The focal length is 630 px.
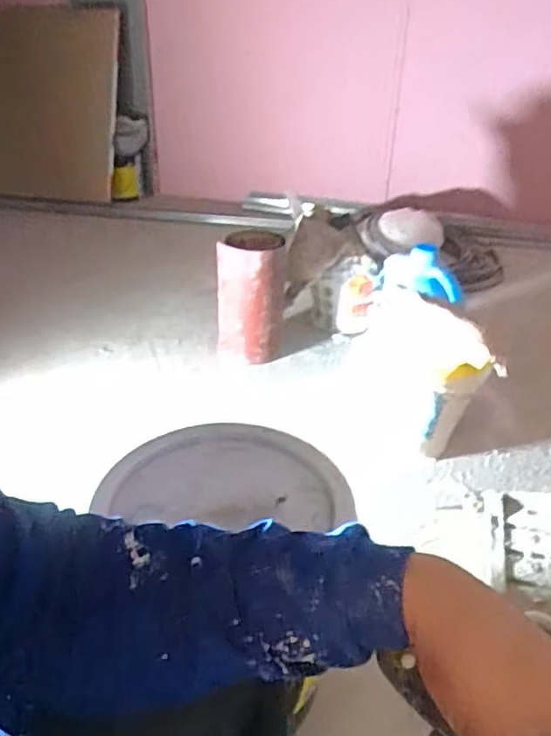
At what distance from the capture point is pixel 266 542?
1.117 ft

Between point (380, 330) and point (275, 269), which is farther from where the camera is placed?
point (380, 330)

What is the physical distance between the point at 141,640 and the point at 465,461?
1078mm

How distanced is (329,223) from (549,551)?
3.253 ft

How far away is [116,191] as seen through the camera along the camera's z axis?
261.4 centimetres

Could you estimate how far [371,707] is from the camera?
81.6 centimetres

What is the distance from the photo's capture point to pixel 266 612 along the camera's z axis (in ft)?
1.053

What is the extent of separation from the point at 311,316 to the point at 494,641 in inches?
60.72

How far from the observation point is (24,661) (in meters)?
0.321

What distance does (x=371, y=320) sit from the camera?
1628 millimetres

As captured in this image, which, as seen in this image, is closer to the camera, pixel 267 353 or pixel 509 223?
pixel 267 353

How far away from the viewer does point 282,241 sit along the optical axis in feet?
5.026

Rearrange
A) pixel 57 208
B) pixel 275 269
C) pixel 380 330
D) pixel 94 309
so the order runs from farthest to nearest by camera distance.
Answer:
pixel 57 208
pixel 94 309
pixel 380 330
pixel 275 269

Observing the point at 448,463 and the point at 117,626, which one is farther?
the point at 448,463

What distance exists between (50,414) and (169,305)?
57.2 cm

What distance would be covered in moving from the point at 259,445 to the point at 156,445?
0.435 feet

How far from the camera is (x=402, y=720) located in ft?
2.620

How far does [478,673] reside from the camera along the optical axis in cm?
28.3

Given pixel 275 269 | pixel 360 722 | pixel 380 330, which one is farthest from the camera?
pixel 380 330

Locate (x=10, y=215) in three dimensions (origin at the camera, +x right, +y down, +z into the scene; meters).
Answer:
(-0.922, -0.531, 2.184)

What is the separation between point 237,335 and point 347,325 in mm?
317

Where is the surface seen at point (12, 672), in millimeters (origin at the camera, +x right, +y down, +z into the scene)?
(-133, 154, 319)

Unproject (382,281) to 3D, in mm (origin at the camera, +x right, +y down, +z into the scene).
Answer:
(278, -225, 1619)
